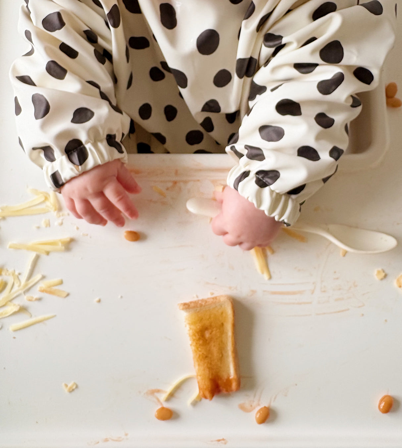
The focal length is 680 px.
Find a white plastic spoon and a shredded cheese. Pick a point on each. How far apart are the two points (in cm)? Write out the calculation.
White plastic spoon: at (327, 231), depth: about 45.4 cm
Shredded cheese: at (30, 322), depth: about 44.3 cm
Difference in the image plane: about 20.5 cm
Depth difference = 45.4 - 44.3 = 1.1 cm
Straight-line distance = sqrt(difference in the image plane^2 + depth difference^2) = sqrt(20.5^2 + 1.1^2) = 20.5 cm
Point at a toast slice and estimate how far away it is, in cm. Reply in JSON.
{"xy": [212, 344], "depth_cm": 44.1}
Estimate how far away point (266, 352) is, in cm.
44.2
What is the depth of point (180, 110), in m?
0.546
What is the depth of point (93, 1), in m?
0.447
